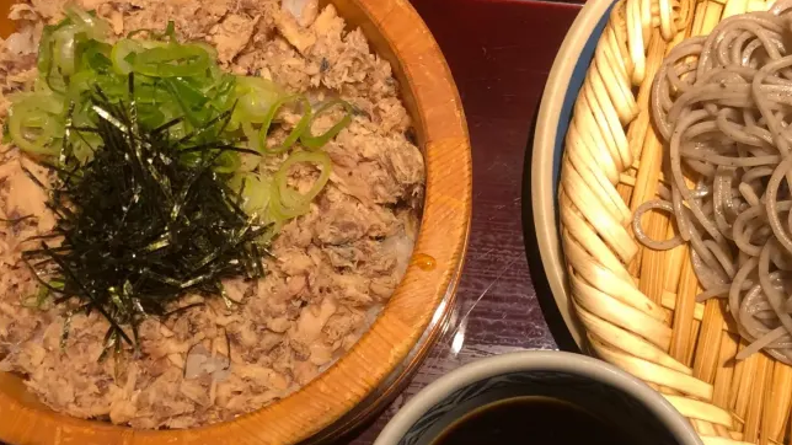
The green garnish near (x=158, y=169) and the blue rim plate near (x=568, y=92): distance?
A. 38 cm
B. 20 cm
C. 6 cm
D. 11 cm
D
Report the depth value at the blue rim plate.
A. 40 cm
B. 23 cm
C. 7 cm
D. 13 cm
B
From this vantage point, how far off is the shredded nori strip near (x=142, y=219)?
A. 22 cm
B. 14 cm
A
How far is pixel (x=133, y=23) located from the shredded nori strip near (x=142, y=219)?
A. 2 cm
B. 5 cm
B
